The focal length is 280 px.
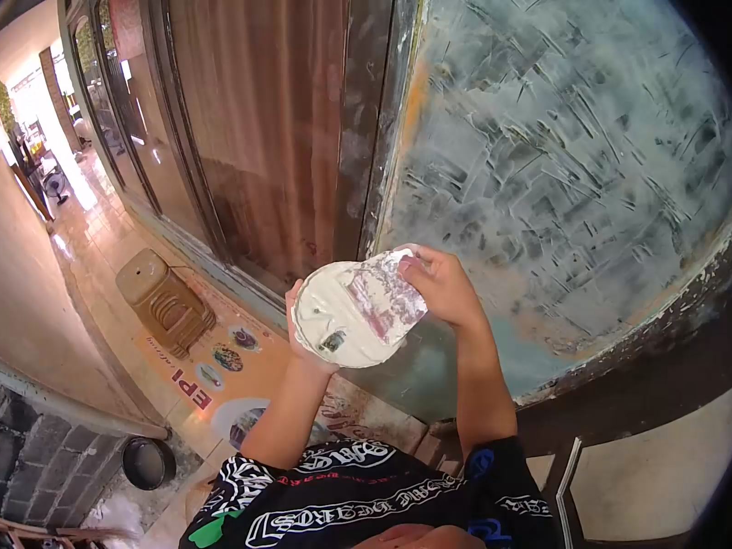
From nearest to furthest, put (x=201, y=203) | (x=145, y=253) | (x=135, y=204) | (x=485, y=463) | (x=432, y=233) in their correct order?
(x=485, y=463) < (x=432, y=233) < (x=201, y=203) < (x=145, y=253) < (x=135, y=204)

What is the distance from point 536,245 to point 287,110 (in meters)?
0.74

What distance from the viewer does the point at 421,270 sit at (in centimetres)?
37.0

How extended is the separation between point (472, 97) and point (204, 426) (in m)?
1.74

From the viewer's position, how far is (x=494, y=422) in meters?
0.34

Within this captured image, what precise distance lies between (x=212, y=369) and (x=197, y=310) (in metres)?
0.36

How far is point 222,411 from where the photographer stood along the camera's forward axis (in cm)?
127.1

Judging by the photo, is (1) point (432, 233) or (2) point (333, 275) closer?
(2) point (333, 275)

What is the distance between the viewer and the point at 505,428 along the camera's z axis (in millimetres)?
340

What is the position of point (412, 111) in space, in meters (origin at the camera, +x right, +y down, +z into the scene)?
(0.075, -0.242, 0.365)

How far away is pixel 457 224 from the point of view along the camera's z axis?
470mm

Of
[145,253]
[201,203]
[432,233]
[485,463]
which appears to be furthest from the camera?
[145,253]

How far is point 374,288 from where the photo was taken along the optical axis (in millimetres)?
388

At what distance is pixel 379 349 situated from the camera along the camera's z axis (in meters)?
0.35

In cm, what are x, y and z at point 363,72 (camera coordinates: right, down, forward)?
(0.5, -31.3, 35.6)

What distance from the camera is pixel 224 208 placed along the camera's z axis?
1197 mm

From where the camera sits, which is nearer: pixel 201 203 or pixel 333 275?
pixel 333 275

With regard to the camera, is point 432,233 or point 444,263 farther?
point 432,233

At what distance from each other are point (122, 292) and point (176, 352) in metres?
0.51

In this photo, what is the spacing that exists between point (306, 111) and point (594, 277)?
0.84 m

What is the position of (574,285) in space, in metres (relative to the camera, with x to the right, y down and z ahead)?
(0.377, 0.018, 0.403)

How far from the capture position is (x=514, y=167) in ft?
1.13

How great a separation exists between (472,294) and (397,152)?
0.26 meters
